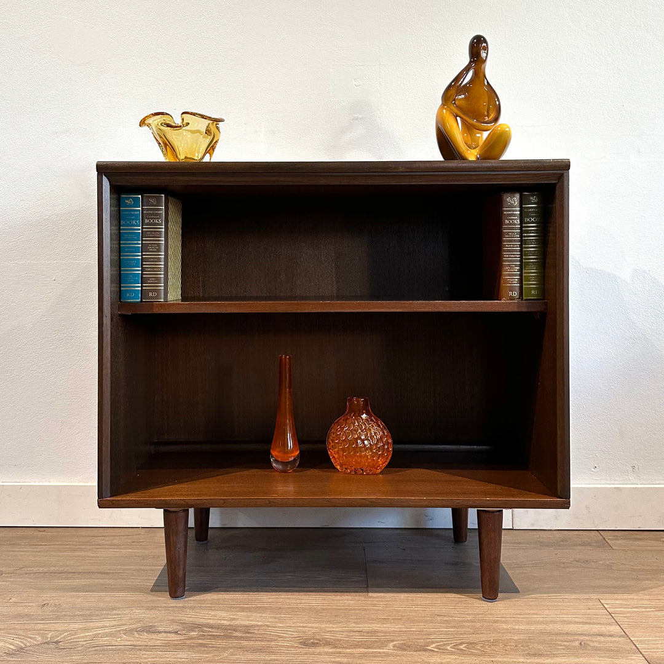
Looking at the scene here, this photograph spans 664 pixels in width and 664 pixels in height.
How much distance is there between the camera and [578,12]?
1426 mm

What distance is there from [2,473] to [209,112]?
41.3 inches

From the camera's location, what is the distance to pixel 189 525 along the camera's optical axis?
1506 mm

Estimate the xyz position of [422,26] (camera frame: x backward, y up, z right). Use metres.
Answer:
(-1.44, 0.75, 0.22)

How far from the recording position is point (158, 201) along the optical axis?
115cm

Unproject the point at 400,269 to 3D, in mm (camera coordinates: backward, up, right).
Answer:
(-1385, 147, 161)

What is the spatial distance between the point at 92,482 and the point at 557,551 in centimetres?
114

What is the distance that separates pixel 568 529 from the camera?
1.47 meters

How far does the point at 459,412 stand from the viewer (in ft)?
4.59

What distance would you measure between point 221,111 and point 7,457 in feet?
3.36

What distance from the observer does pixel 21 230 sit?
1477mm

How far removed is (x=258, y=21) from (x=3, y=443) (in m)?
1.23

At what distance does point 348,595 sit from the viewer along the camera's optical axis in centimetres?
113

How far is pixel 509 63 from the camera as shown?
56.4 inches

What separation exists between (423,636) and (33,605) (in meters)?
0.71

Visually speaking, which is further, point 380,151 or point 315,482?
point 380,151

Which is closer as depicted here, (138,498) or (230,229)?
(138,498)

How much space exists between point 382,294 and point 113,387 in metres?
0.63

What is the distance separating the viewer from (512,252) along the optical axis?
1.14m

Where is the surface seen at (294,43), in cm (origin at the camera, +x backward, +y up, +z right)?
(-144, 70, -9)

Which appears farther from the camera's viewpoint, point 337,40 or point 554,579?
point 337,40
